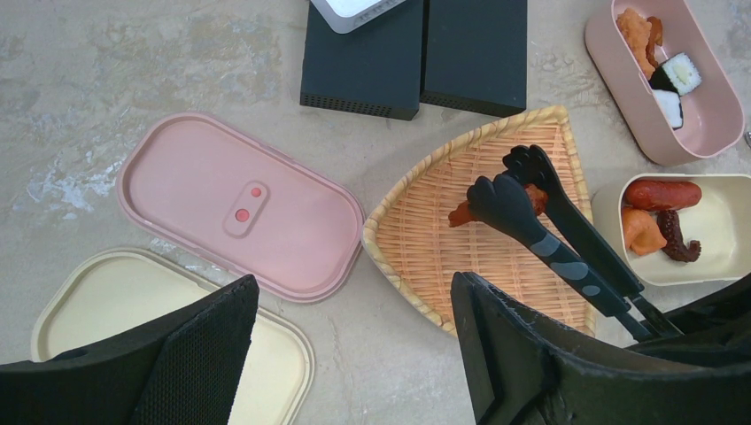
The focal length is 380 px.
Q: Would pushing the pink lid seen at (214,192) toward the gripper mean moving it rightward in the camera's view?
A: yes
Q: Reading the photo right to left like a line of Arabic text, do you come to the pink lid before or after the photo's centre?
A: after
